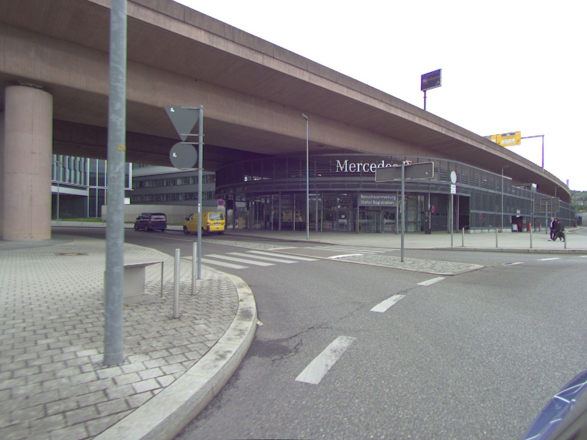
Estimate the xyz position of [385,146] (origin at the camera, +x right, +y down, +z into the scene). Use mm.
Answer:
(9574, -7344, 38546)

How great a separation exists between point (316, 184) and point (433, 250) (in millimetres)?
18946

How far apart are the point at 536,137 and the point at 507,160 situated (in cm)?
2457

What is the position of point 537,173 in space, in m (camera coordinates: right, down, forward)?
(47.73, -8.73, 74.22)

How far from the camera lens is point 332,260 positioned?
41.3ft

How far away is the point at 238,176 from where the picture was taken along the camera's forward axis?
3875cm

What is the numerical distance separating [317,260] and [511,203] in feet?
158

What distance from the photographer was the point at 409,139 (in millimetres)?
42042

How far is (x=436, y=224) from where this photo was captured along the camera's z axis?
1709 inches

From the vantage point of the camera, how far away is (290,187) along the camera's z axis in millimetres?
34840

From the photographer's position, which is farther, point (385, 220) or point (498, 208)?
point (498, 208)

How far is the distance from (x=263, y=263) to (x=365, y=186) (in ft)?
77.0

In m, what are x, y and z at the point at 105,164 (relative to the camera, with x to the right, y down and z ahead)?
(-36.10, -10.18, 67.79)

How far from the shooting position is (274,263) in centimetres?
1180

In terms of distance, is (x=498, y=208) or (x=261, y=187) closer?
(x=261, y=187)

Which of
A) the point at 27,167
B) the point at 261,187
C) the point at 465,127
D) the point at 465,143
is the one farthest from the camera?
the point at 465,143

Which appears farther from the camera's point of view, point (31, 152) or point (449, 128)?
point (449, 128)

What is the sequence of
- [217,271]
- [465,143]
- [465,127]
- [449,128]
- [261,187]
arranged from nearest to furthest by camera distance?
[217,271], [261,187], [449,128], [465,127], [465,143]

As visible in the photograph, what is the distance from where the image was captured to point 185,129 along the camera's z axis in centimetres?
787

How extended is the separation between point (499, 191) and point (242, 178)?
32775 millimetres

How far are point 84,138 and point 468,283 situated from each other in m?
33.9

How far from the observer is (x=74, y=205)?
64627 millimetres

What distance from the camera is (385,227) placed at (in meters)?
38.3
